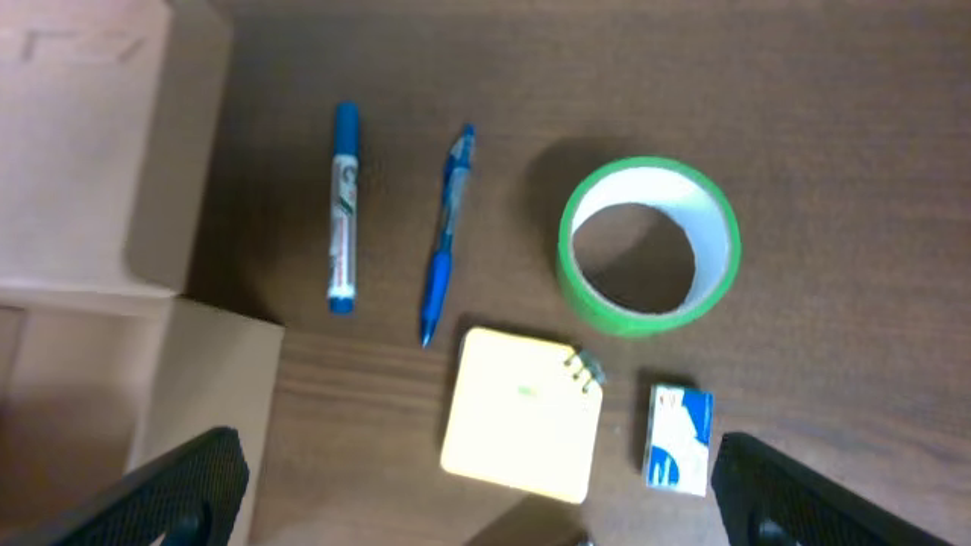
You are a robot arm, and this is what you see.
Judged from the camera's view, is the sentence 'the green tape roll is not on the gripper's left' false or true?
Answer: True
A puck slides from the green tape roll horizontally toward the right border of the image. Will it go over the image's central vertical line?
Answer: No
